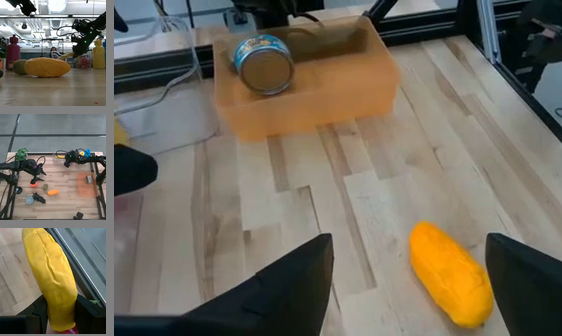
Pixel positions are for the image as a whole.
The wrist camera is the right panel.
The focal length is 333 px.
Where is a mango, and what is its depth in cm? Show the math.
Pixel: (454, 276)
Edges: (409, 235), (489, 315)
Span in the image = √((489 − 409)² + (315 − 235)²) = 113 px
True span ≈ 10.6 cm
Distance from the camera = focal length × true span ÷ span in the image = 333 × 10.6 ÷ 113 = 31.2 cm
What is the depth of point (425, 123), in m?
0.500
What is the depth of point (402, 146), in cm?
47.0
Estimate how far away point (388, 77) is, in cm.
46.7
